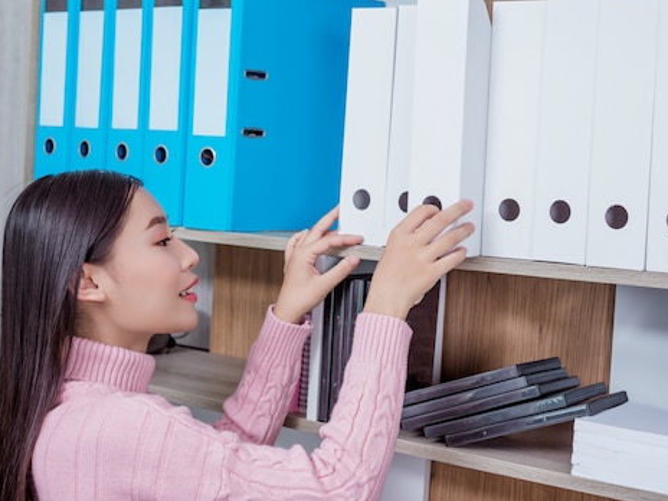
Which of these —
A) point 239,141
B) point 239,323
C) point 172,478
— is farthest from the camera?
point 239,323

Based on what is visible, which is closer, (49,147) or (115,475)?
(115,475)

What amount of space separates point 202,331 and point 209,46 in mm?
741

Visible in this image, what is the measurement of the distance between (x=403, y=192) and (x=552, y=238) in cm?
22

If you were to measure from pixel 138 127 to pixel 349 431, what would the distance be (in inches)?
24.9

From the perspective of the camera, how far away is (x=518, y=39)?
1392 millimetres

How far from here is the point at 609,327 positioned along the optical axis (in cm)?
168

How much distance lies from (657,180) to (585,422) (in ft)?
1.06

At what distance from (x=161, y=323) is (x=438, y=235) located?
0.42m

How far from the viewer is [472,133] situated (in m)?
1.39

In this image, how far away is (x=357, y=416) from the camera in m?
1.38

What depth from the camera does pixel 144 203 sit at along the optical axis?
60.5 inches

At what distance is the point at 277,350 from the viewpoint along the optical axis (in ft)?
5.49

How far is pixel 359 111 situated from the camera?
1506 mm

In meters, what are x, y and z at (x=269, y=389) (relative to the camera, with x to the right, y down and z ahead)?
(-0.10, 0.21, 1.69)

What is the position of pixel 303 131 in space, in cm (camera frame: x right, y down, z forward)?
(-5, -19, 172)

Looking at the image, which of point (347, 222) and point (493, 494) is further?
point (493, 494)

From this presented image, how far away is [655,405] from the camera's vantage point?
162 cm

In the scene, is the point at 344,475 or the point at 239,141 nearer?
the point at 344,475

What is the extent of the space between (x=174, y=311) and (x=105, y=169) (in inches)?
13.4

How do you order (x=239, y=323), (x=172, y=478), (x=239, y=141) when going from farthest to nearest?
1. (x=239, y=323)
2. (x=239, y=141)
3. (x=172, y=478)

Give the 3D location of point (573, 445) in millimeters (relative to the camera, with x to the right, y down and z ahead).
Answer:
(310, 252, 1429)

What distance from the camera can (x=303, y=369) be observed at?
5.69 feet
